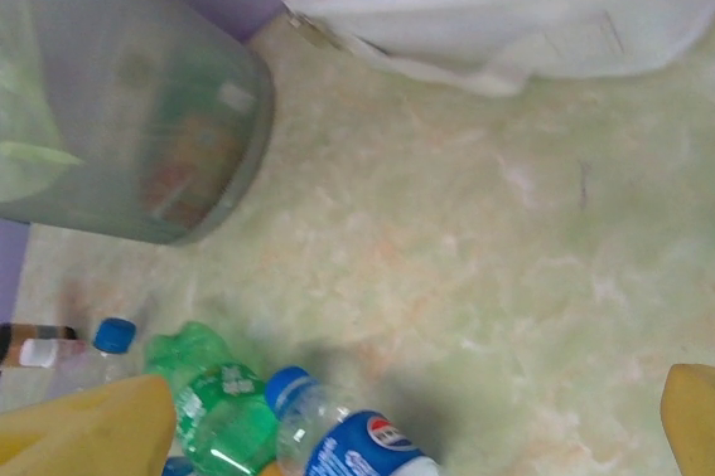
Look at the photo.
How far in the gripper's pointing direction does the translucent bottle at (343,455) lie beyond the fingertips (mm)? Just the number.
94
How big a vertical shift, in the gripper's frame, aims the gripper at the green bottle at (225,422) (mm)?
168 down
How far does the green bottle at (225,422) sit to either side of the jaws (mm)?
110 left
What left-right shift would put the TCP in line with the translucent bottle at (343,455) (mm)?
33 left
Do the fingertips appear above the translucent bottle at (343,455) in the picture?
yes
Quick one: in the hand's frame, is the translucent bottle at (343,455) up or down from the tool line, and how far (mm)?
138 down
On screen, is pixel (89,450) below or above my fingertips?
below
